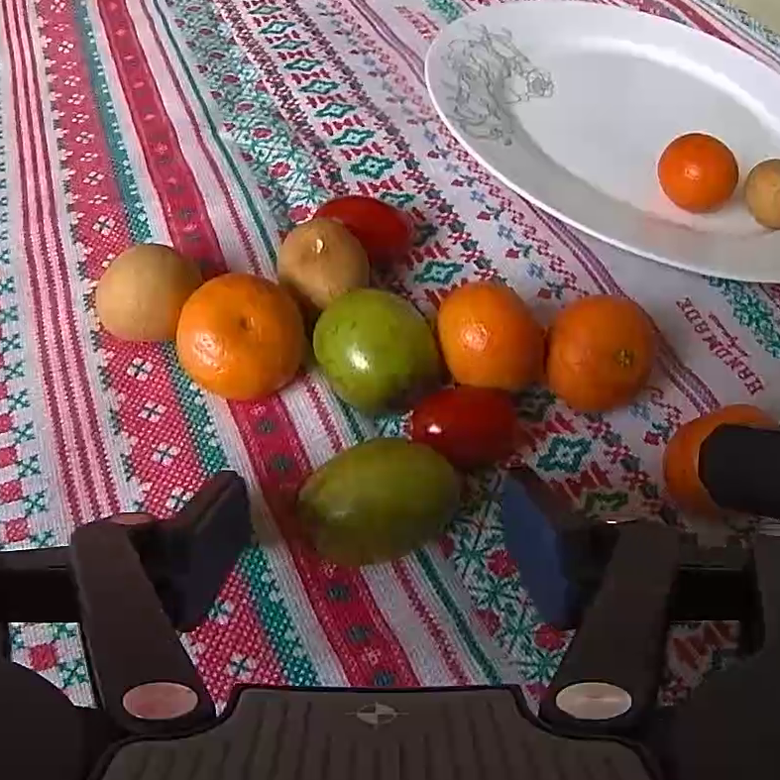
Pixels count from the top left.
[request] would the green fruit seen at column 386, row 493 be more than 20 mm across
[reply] Yes.
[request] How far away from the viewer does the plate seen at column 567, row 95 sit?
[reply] About 30.5 cm.
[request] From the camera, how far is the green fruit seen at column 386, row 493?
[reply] About 15.4 cm.
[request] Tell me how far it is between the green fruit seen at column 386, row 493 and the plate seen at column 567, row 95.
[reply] About 21.5 cm.
